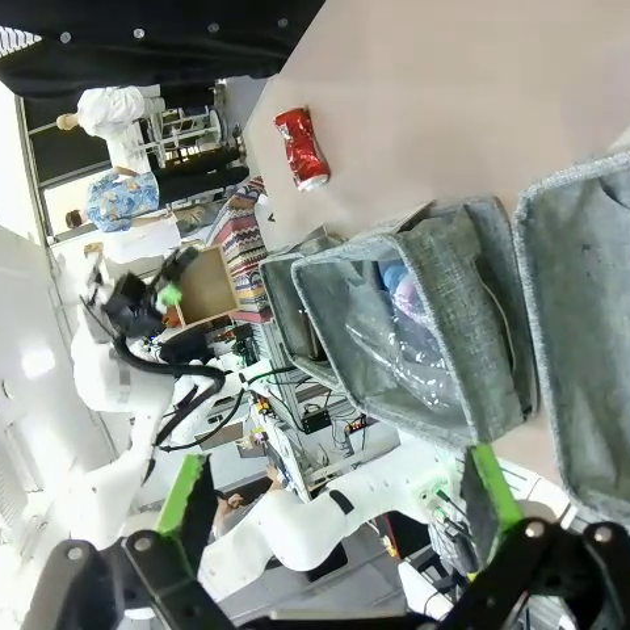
Query: Please tell me the depth of the red can as seen from the camera.
Result: 0.676 m
Query: Set the gripper width for the red can: how wide is it?
Result: 0.050 m
Query: need distance the red can seen at (301, 148) to the basket seen at (592, 276)
Result: 0.498 m
